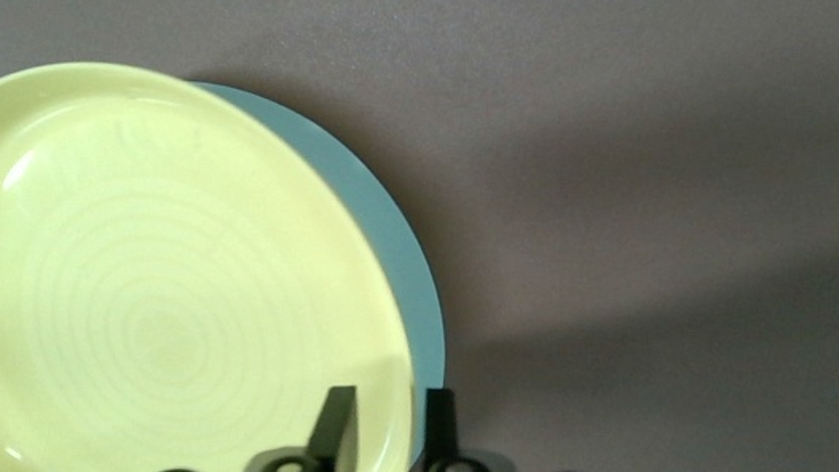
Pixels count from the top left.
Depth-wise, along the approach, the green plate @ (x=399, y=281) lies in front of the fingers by 39 mm.
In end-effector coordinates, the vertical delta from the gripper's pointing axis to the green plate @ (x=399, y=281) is 30 mm up.
